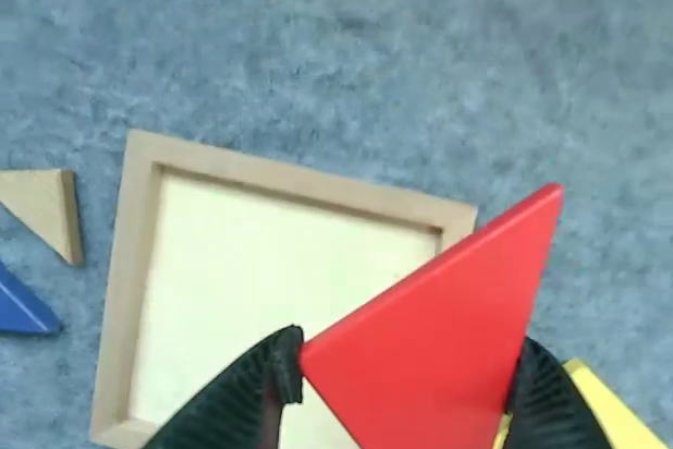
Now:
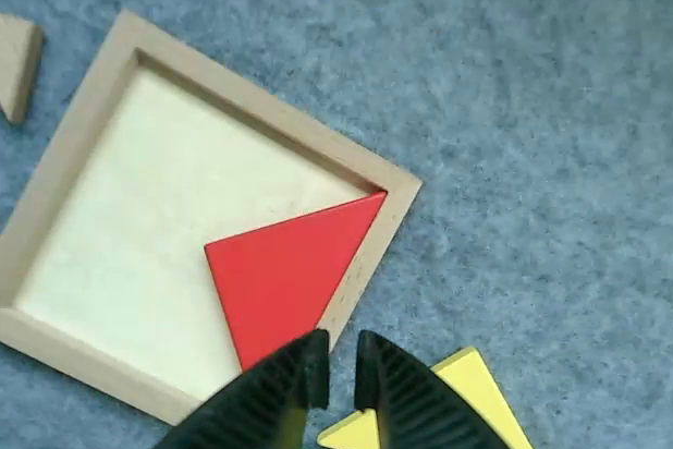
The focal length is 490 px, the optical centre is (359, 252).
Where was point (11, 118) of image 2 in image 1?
[71, 260]
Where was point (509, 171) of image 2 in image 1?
[575, 166]
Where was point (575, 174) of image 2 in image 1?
[655, 148]
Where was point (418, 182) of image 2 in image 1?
[474, 209]
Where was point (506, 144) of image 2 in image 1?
[565, 137]
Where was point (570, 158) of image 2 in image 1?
[644, 132]
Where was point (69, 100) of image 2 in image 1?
[113, 225]
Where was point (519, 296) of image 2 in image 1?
[619, 295]
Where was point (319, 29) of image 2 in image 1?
[328, 80]
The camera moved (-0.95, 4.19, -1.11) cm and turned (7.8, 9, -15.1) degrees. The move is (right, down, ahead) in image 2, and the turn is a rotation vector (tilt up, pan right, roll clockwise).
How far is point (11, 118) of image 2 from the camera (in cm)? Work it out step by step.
Match in image 1: (71, 260)
Lens distortion: small
Without the rotation = (71, 260) rotated by (-7.8, -9, 15.1) degrees = (-44, 236)
Disparity in y = 236 - 118 = 118 px
Pixels from centre = 236 - 252 = -16 px
Depth = (focal length * move down - pixels from centre * move ahead) / disparity = (490 * 4.19 - (-16) * (-1.11)) / 118 = (2053.1 - 17.76) / 118 = 2035.34 / 118 = 17.2 cm
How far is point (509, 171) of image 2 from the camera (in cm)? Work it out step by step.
Match in image 1: (575, 166)
Lens distortion: small
Without the rotation = (575, 166) rotated by (-7.8, -9, 15.1) degrees = (493, 281)
Disparity in y = 281 - 171 = 110 px
Pixels from centre = 281 - 252 = 29 px
Depth = (focal length * move down - pixels from centre * move ahead) / disparity = (490 * 4.19 - 29 * (-1.11)) / 110 = (2053.1 - (-32.19)) / 110 = 2085.29 / 110 = 19.0 cm
